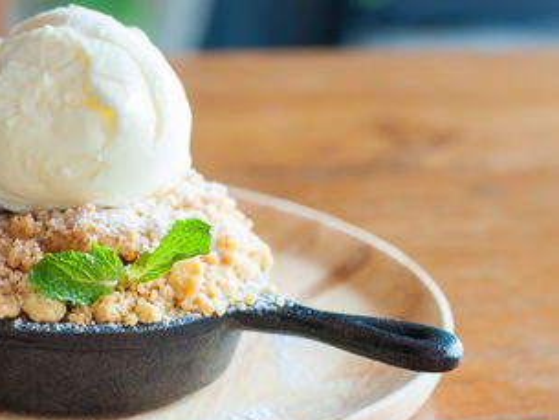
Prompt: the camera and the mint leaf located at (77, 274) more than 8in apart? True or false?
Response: True

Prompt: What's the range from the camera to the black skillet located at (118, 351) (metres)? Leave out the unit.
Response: 0.45

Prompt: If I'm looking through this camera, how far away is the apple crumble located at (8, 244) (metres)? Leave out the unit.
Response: 0.47

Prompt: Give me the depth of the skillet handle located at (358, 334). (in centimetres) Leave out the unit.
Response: 45

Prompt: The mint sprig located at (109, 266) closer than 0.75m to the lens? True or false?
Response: True

